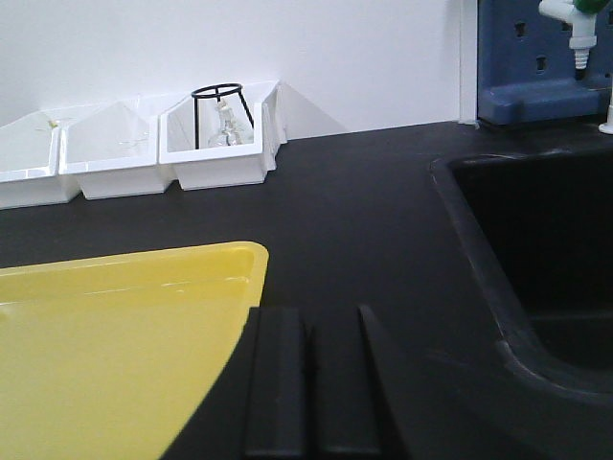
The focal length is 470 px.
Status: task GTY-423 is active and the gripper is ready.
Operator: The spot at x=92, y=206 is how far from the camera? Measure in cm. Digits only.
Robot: 72.6
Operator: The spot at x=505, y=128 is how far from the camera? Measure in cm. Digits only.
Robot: 75.1
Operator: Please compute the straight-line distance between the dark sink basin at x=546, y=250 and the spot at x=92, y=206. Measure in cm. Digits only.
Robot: 68.1
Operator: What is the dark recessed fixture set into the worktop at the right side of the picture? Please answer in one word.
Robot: Sink
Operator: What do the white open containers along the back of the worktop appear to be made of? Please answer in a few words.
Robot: Plastic
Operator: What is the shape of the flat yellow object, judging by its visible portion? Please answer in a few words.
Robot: Rectangular with a rounded corner
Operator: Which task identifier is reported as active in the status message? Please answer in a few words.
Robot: GTY-423
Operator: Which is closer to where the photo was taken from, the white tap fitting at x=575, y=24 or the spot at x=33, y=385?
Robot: spot at x=33, y=385
